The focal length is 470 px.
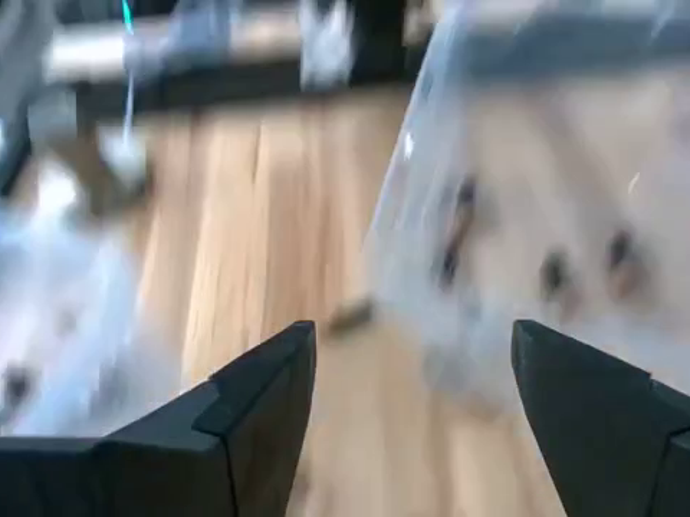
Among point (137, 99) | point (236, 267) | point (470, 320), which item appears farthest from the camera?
point (137, 99)

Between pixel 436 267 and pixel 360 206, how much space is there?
0.320 ft

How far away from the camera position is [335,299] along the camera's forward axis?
1.224 feet

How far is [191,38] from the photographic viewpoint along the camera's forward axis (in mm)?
582

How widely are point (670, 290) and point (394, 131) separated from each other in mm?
295

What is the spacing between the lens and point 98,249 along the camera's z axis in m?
0.438

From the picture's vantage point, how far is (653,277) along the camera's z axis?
347 mm

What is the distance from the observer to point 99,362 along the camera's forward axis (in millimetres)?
367

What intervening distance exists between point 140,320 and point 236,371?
34.2 cm

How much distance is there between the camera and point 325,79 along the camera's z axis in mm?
524

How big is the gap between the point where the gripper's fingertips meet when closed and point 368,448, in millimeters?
219

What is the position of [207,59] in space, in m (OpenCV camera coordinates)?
(-0.166, -0.243, 0.579)

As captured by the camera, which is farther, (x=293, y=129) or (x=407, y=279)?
(x=293, y=129)

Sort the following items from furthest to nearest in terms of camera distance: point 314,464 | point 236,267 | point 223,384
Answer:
point 236,267 > point 314,464 > point 223,384

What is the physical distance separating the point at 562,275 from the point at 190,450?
36.5 centimetres

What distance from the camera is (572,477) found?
3.06 inches

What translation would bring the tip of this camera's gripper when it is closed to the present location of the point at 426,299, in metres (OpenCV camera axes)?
(0.046, 0.012, 0.254)

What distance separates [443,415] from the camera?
1.009 feet

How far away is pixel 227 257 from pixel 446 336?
0.654 feet

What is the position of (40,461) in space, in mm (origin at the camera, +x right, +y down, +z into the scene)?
(-22, 15, 35)

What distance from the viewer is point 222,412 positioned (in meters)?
0.063

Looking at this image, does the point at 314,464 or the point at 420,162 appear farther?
the point at 420,162

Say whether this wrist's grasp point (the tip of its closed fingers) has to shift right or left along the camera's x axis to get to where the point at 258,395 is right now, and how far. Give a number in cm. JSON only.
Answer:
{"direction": "left", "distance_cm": 3.1}

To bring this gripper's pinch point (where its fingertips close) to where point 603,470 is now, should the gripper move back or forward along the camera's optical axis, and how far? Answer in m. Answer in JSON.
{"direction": "back", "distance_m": 0.039}

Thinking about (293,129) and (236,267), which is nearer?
(236,267)

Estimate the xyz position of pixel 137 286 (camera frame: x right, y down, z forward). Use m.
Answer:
(-0.175, 0.024, 0.407)
